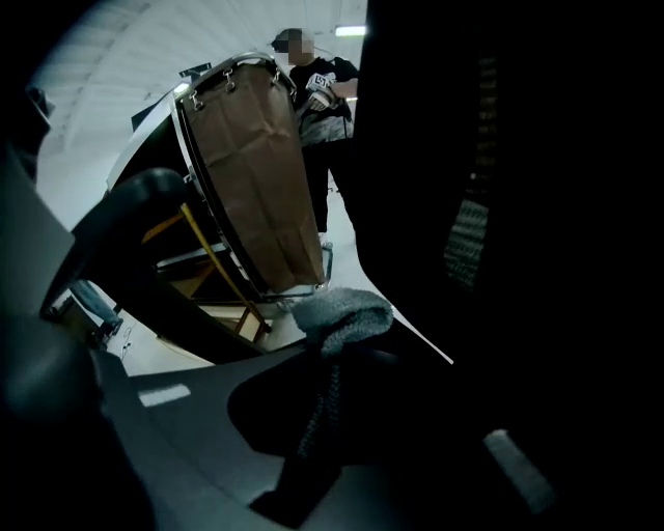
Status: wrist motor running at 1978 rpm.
1. Can you tell how far the brown bag cart @ (249,175) is from the camera? (Unit: metres) Roughly is fine. Number only.
0.44
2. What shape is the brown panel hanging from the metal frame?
It is roughly a tall rectangle.
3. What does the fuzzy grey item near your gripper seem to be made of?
Soft, fluffy fabric
4. how far pixel (206,188) from the brown bag cart @ (249,175)
(Unit: metres) Roughly is fine. Number only.
0.16
5. What depth would a depth sensor at the camera report for pixel (218,169)? (Unit: metres) Roughly is fine. Number only.
0.40
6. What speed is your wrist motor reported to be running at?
1978 rpm
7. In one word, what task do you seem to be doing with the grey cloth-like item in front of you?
Gripping
